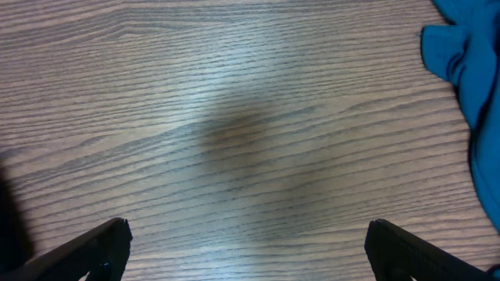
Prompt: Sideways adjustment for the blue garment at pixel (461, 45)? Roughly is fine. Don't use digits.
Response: right: seventeen centimetres

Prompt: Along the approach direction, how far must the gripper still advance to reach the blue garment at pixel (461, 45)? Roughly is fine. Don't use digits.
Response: fifteen centimetres

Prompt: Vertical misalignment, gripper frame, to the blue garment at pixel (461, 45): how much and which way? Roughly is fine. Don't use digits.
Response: up: six centimetres

